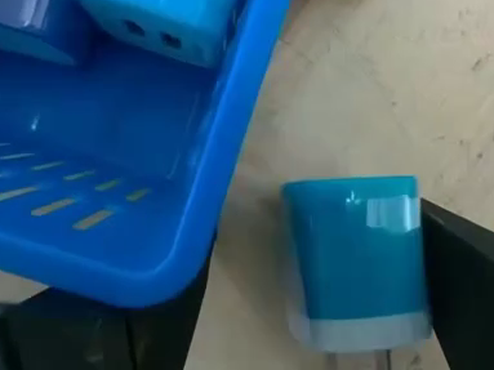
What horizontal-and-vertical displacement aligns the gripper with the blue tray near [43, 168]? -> Left 2.4 inches, up 0.7 inches.
